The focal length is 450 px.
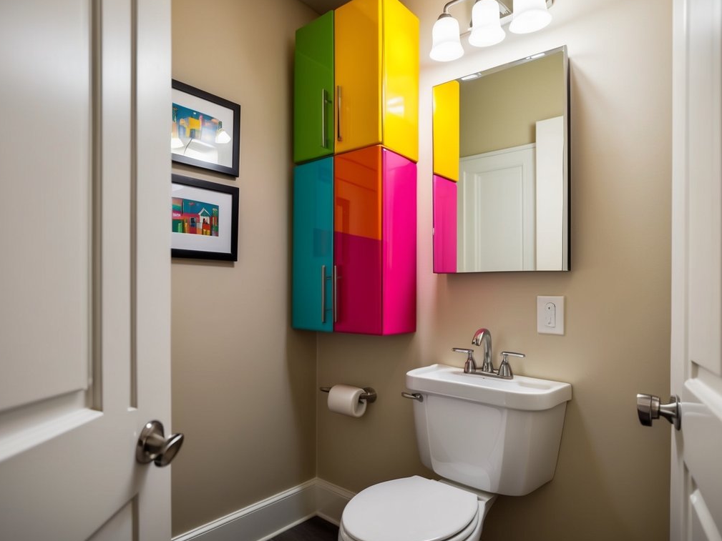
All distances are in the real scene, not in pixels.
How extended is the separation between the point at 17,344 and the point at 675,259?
109 centimetres

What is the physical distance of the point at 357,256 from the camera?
183cm

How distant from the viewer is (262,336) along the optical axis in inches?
79.6

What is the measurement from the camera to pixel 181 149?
1699mm

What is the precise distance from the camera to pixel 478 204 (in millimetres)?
1742

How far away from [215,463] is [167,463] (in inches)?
51.1

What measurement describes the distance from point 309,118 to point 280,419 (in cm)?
140

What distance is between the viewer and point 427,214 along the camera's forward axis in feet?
6.35

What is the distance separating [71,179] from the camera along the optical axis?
0.52 metres

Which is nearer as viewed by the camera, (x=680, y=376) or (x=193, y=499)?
(x=680, y=376)

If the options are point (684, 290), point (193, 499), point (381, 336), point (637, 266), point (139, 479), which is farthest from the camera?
point (381, 336)

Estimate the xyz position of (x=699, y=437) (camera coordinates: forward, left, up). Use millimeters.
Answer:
(673, -506, -251)

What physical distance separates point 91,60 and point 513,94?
4.80 ft

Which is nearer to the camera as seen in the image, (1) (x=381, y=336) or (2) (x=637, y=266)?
(2) (x=637, y=266)

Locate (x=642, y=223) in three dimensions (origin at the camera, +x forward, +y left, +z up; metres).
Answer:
(1.43, -0.89, 0.15)

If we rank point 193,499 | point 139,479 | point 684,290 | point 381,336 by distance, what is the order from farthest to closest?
1. point 381,336
2. point 193,499
3. point 684,290
4. point 139,479

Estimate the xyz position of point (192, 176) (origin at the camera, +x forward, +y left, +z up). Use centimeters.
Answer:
(175, 66, 37)

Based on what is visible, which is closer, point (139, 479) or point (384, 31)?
point (139, 479)

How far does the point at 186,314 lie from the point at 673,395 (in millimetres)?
1549

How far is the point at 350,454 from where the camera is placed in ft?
6.97

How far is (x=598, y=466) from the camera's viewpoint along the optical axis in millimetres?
1480

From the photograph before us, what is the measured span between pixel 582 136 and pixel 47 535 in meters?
1.71

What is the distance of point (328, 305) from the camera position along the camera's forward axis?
194 centimetres
